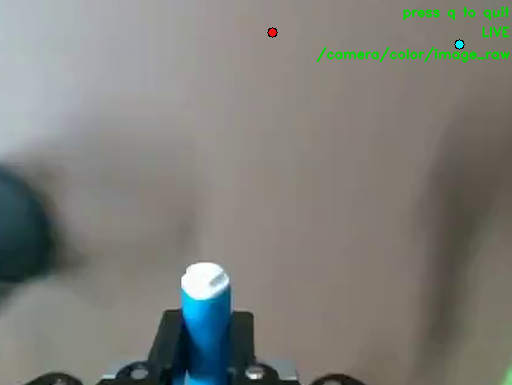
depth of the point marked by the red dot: 223 millimetres
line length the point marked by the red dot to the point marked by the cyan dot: 87 millimetres
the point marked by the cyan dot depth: 214 millimetres
